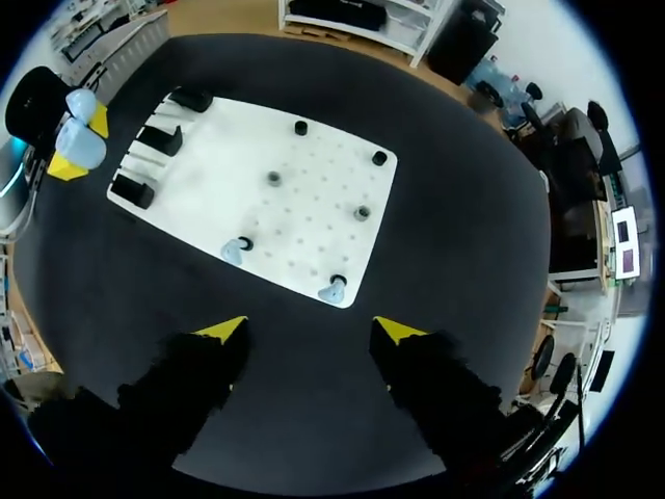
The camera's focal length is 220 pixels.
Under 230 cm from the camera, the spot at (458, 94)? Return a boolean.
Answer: True
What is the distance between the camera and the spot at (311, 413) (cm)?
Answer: 16.7
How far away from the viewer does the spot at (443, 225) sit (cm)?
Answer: 20.7
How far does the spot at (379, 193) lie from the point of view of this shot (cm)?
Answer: 19.7
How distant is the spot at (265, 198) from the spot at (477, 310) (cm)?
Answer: 26.0
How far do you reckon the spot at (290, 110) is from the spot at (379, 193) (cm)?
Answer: 13.1
